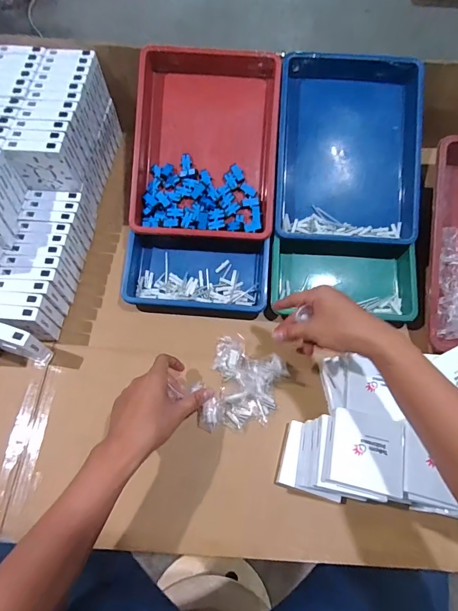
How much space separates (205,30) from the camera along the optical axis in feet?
7.458

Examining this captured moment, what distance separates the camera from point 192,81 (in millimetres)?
638

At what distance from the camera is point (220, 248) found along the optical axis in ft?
2.086

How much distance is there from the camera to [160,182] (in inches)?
24.75

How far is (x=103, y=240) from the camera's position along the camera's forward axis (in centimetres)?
67.1

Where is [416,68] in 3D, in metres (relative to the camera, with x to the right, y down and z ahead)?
(0.304, -0.385, 0.590)

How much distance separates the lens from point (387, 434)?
0.441m

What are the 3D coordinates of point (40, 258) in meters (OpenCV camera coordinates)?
(-0.289, -0.072, 0.556)

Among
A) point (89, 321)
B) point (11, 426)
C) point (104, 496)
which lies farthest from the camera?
point (89, 321)

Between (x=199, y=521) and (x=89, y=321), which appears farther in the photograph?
(x=89, y=321)

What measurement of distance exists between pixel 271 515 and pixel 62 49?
0.812 metres

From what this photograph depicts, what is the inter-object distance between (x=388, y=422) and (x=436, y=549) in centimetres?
19.0

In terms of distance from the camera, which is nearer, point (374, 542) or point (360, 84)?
point (374, 542)

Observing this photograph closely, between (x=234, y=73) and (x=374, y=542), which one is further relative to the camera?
(x=234, y=73)

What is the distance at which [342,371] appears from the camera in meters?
0.526

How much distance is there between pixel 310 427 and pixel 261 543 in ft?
0.541

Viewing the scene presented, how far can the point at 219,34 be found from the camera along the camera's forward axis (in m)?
2.234

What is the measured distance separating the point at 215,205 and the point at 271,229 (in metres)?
0.107

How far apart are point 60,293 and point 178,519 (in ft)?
1.249

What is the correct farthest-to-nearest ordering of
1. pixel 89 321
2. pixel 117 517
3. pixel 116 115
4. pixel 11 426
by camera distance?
pixel 116 115, pixel 89 321, pixel 11 426, pixel 117 517

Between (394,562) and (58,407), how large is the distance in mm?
516

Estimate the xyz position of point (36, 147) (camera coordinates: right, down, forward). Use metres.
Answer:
(-0.285, -0.234, 0.539)

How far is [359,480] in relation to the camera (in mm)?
418
